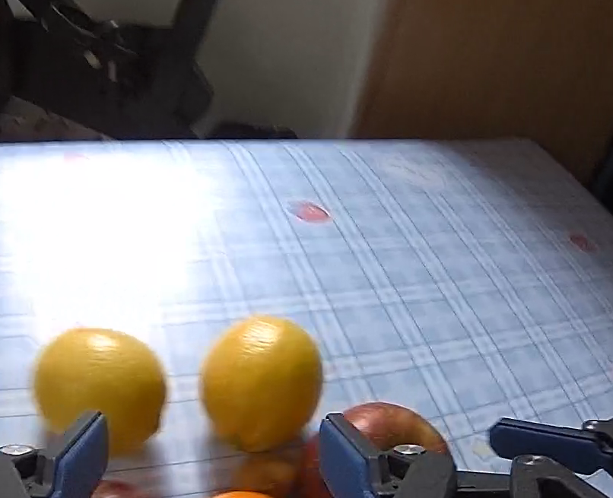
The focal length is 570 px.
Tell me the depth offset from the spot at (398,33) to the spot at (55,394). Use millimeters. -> -382mm
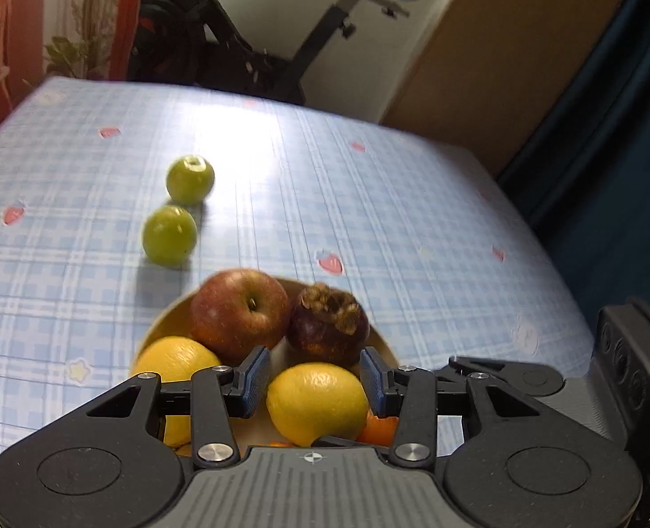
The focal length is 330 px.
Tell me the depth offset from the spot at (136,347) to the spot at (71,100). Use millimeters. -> 127mm
